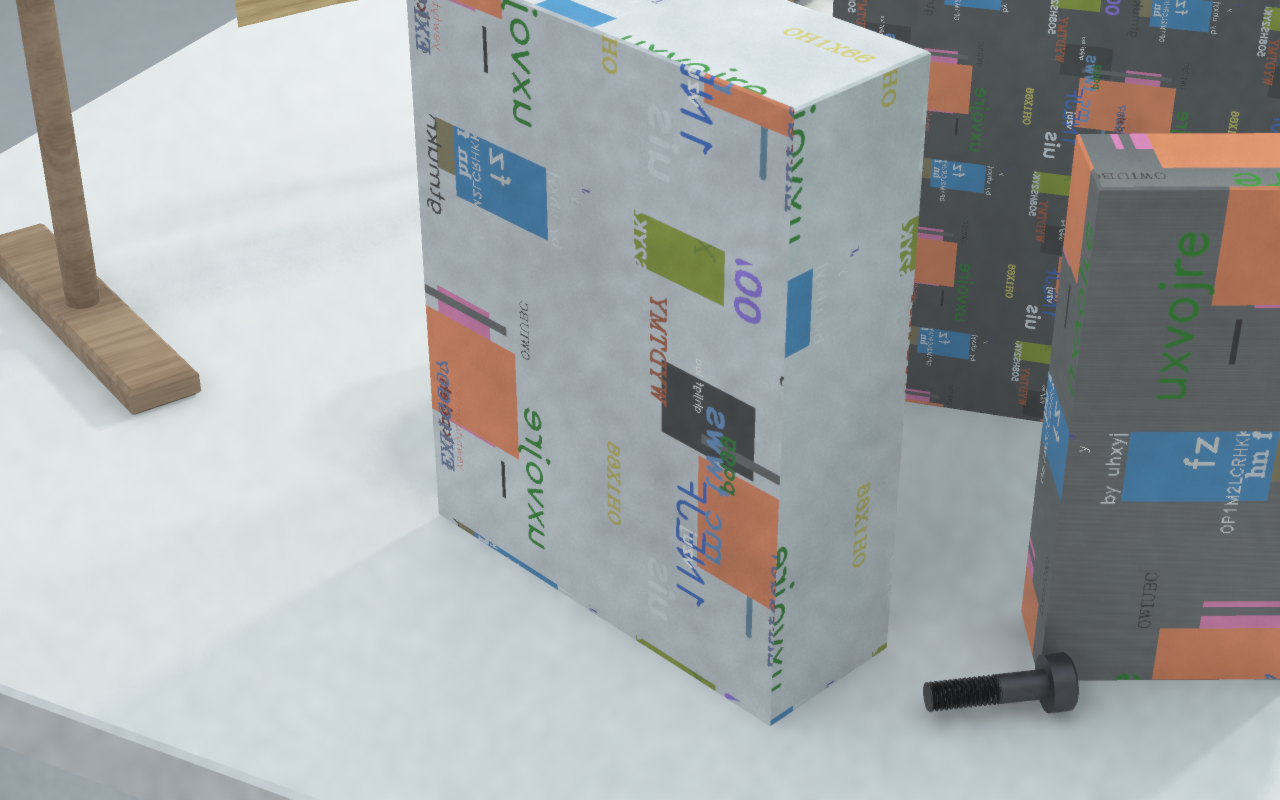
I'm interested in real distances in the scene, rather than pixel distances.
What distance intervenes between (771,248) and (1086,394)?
4.58 inches

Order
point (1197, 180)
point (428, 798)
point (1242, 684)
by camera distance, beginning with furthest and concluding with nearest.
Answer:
point (1242, 684), point (428, 798), point (1197, 180)

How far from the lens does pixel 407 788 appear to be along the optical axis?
66.5 centimetres

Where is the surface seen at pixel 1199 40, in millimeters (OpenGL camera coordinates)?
(195, 125, -746)

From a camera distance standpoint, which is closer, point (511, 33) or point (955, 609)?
point (511, 33)

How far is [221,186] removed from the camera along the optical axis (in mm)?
1022

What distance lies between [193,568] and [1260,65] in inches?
16.29

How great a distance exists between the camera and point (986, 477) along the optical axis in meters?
0.811

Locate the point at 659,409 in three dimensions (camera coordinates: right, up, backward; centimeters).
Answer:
(0.6, -0.3, -66.8)

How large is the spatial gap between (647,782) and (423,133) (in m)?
0.222

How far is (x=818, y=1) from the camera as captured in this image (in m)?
1.222

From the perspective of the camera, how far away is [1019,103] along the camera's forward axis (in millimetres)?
778

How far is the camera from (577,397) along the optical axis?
69.8cm

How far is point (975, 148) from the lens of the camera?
0.792m

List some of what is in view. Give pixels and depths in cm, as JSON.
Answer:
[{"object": "bolt", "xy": [1011, 687], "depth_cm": 68.6}]

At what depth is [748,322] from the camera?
0.622 meters

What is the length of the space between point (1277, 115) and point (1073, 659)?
0.208 meters

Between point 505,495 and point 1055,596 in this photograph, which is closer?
point 1055,596
